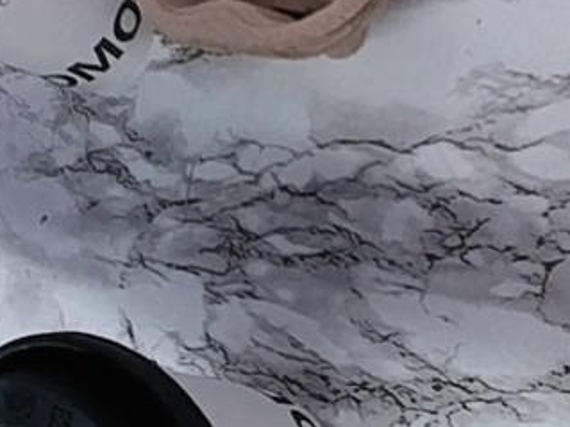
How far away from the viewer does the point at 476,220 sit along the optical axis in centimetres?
20.9

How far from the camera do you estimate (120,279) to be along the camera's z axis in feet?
0.857

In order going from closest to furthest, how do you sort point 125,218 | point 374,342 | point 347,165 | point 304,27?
1. point 304,27
2. point 374,342
3. point 347,165
4. point 125,218

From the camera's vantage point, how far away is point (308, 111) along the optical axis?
0.803 feet

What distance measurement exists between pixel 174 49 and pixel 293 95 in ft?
0.231

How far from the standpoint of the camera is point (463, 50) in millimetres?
226

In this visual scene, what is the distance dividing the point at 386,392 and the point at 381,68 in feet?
0.403

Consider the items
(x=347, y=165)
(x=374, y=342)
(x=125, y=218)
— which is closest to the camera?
(x=374, y=342)

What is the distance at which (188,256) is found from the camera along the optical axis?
25.0cm

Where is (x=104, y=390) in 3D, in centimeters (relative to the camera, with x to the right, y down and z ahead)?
(-3.5, 3.4, 11.2)

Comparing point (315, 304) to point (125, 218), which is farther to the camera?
point (125, 218)

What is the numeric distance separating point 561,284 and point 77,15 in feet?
0.697

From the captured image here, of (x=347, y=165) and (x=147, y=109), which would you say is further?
(x=147, y=109)

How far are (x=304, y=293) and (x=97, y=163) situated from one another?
124mm

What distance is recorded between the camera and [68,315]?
268 millimetres

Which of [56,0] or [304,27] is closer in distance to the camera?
[304,27]

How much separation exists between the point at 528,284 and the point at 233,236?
11.4 centimetres

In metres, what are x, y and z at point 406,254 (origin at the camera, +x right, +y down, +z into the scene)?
(0.043, 0.014, 0.216)

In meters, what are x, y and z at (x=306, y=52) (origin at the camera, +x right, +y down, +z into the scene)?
(0.007, -0.053, 0.199)

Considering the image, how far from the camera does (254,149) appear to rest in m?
0.250

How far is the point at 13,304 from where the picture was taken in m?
0.285

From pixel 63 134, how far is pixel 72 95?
22 millimetres

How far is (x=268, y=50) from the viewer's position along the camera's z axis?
0.200m
